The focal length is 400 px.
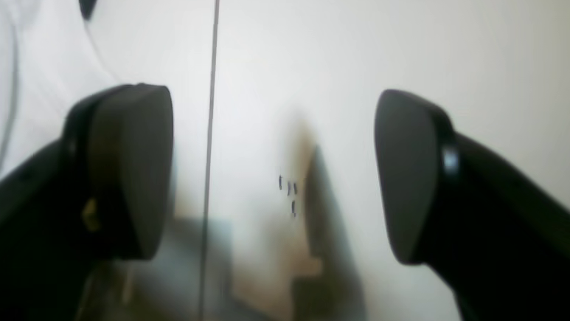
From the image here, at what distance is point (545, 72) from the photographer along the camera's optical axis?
0.203m

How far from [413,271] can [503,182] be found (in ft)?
0.469

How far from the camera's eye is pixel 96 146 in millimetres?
72

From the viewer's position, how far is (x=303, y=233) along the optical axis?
182 millimetres

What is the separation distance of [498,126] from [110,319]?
0.644ft

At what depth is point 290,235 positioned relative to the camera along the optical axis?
18.0 centimetres

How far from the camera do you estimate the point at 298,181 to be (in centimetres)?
17.8

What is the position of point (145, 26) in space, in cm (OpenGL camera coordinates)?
(-5.4, 5.2, -15.3)

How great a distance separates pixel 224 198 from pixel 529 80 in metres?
0.159

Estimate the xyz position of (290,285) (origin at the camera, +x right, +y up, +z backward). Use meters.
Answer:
(0.002, -0.056, -0.184)

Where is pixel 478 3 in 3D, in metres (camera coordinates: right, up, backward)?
(0.090, 0.073, -0.189)

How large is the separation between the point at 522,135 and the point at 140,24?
18.5cm

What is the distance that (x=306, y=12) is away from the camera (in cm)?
16.9

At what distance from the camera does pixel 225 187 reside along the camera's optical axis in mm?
169

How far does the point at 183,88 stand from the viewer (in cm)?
16.0

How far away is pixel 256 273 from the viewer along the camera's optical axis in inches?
7.02

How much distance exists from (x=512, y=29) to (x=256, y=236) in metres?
0.156

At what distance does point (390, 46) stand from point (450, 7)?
1.39 inches
